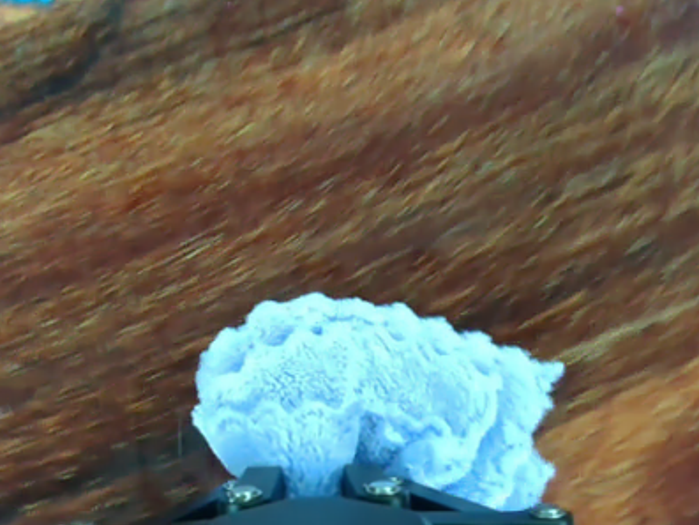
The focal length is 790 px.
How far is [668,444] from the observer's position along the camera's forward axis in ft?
0.948

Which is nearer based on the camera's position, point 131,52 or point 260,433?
point 260,433

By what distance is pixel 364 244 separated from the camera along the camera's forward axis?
28.2 cm

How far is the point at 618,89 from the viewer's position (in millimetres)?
289

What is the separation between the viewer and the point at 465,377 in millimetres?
199

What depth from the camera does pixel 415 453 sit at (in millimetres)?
186

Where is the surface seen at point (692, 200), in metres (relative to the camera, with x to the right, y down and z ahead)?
(0.122, -0.022, 0.290)

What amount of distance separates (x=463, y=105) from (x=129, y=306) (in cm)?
13.7

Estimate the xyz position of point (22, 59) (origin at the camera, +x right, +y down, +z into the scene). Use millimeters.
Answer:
(-113, -70, 274)

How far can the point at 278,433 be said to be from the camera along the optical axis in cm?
17.5

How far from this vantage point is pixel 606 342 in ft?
0.945

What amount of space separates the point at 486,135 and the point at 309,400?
0.460 ft

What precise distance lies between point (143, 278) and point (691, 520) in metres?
0.213

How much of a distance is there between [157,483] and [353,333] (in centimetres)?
12.0

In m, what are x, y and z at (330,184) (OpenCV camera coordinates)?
(-0.007, -0.027, 0.281)

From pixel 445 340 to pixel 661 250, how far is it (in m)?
0.124

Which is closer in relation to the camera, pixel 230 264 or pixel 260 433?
pixel 260 433

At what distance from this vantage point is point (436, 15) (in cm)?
28.5

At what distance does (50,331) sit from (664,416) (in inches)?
8.63

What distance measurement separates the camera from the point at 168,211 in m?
0.277

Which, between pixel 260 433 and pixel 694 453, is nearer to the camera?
pixel 260 433
